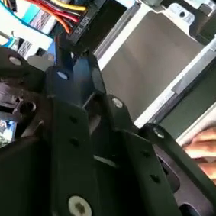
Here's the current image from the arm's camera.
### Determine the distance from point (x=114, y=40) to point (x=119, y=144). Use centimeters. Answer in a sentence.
Point (x=119, y=144) lies at a distance from point (x=114, y=40) of about 9.2 cm.

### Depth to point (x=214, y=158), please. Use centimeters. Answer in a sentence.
Point (x=214, y=158) has a depth from the camera of 44.1 cm.

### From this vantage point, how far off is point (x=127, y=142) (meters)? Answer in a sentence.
Point (x=127, y=142) has a depth from the camera of 0.099 m.

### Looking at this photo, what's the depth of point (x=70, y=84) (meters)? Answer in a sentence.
In this image, the depth of point (x=70, y=84) is roughly 0.118 m.

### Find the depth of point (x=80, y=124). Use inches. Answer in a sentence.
Point (x=80, y=124) sits 3.7 in from the camera.

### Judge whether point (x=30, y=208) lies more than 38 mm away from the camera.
yes

